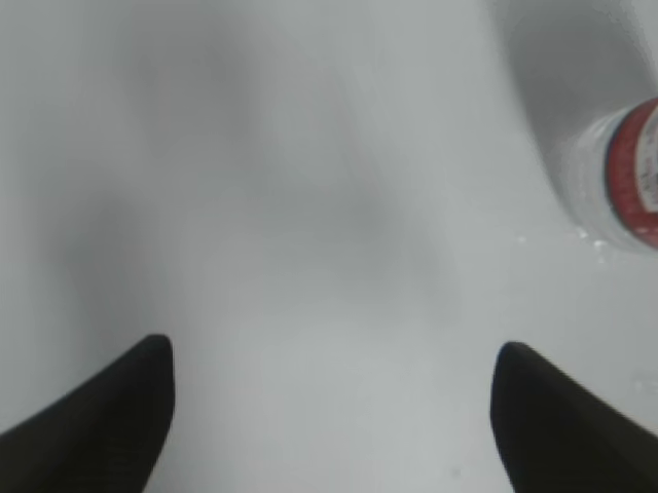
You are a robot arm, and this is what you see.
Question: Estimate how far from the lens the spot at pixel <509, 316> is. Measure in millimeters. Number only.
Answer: 232

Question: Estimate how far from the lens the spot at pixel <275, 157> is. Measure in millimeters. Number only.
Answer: 232

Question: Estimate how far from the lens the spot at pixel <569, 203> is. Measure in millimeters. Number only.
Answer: 224

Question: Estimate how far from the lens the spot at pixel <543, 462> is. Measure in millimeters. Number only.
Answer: 96

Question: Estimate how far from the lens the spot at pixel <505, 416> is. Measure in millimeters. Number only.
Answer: 113

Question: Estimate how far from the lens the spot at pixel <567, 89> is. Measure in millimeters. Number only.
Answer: 239

